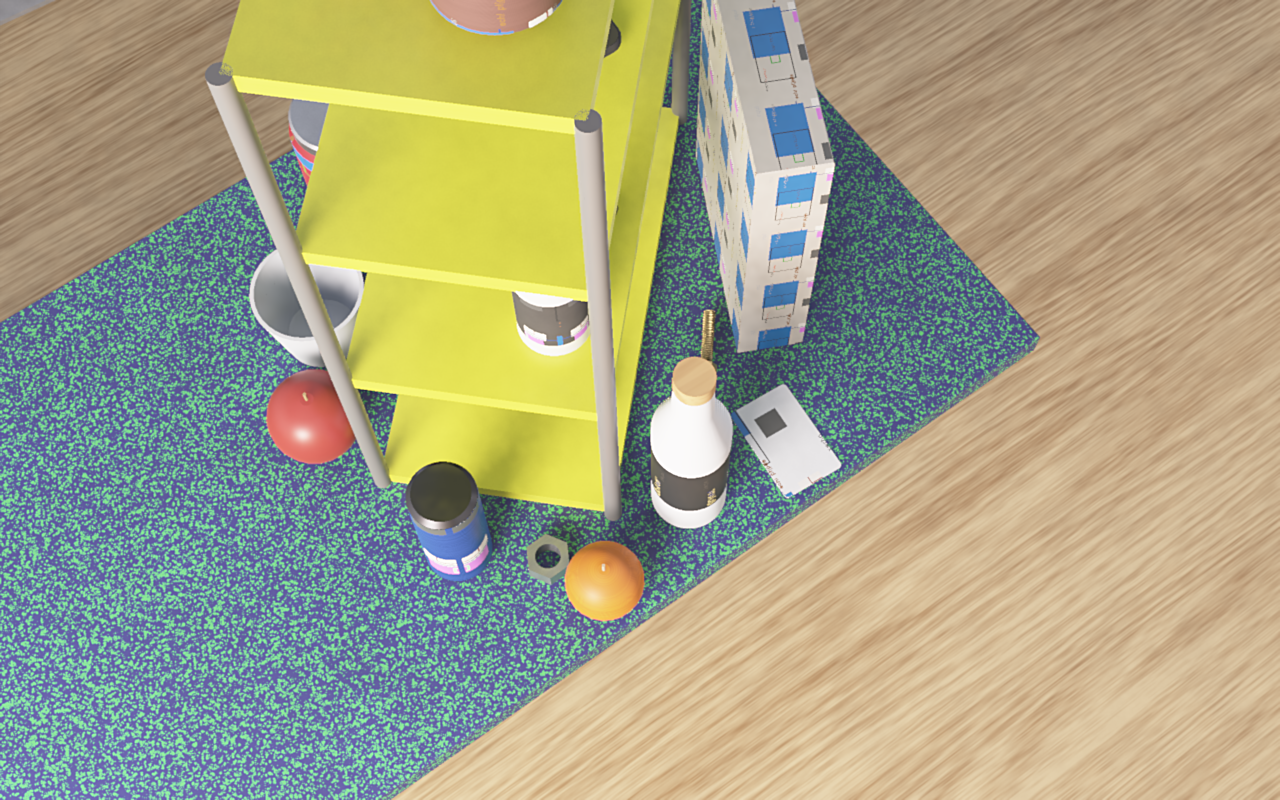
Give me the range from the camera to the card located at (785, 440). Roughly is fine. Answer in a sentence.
The depth is 1.4 m.

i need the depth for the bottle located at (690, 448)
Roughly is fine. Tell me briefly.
Somewhere near 1.3 m.

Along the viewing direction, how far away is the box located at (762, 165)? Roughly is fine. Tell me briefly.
Roughly 1.2 m.

